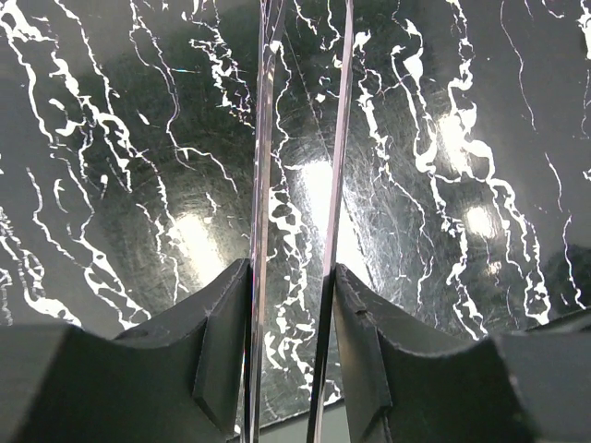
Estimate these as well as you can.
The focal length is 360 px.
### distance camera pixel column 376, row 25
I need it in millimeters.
approximately 285 millimeters

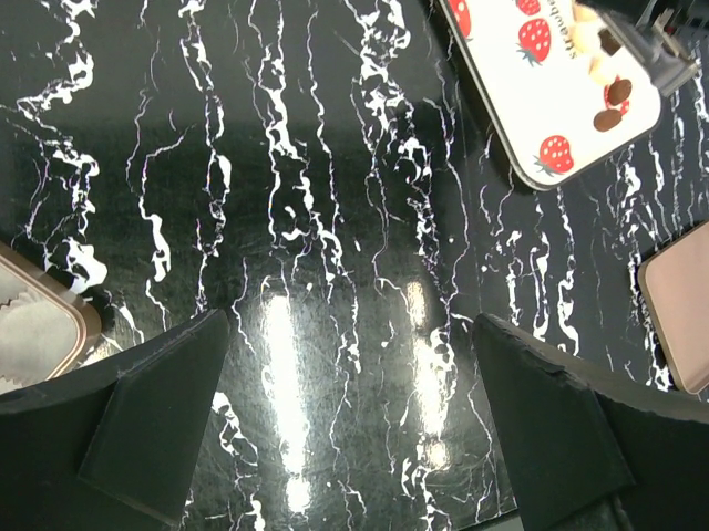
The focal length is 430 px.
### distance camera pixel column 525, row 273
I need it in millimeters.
approximately 473 millimeters

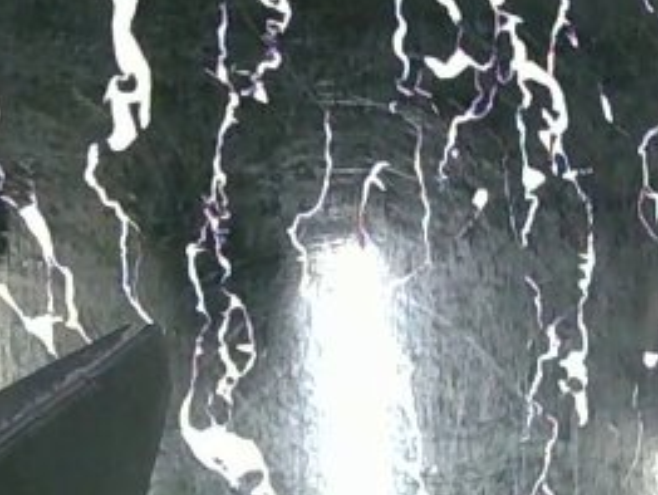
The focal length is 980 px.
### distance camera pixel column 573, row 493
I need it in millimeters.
approximately 354 millimeters

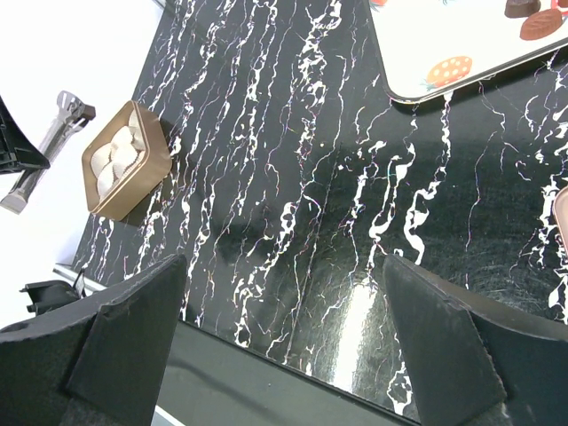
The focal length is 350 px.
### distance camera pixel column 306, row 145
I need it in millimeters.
approximately 496 millimeters

